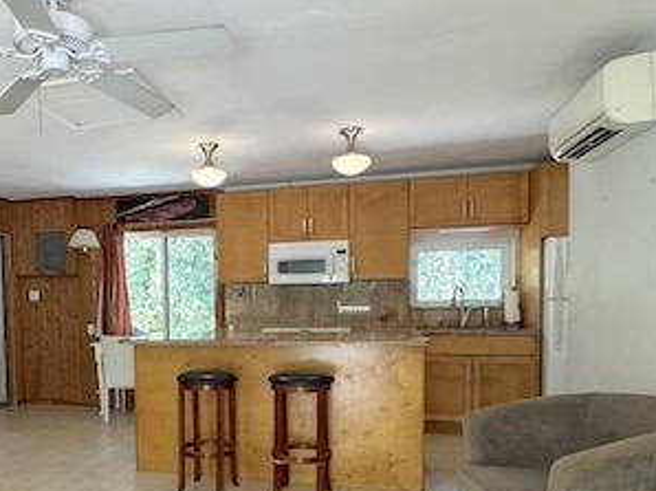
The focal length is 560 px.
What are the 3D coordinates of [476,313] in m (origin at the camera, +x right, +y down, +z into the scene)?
(1.34, 0.72, 5.77)

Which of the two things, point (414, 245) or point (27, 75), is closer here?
point (27, 75)

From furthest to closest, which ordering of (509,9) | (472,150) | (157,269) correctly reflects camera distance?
(157,269), (472,150), (509,9)

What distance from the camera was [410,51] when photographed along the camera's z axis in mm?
3008

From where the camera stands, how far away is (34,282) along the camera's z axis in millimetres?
6068

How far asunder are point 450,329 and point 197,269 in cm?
272

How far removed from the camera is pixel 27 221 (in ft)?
19.7

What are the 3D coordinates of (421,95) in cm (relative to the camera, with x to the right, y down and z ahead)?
(48, -84, 366)

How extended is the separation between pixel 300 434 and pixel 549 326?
2.43 meters

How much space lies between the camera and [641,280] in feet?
9.85

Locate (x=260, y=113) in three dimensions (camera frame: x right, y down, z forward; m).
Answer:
(-0.48, -0.81, 3.71)

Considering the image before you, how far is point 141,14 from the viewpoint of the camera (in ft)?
7.51

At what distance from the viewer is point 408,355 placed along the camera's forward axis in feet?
12.1

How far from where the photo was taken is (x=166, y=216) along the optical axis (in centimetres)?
604

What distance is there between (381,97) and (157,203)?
328 centimetres

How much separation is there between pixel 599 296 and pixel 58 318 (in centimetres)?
533

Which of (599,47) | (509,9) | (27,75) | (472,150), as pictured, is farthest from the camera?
(472,150)

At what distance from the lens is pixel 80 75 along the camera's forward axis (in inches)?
89.1

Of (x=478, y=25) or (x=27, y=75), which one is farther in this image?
(x=478, y=25)

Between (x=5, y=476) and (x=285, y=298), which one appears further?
(x=285, y=298)

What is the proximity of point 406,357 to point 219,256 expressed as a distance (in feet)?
8.52

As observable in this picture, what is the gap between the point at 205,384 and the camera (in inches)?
132

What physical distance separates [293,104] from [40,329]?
4.38 meters
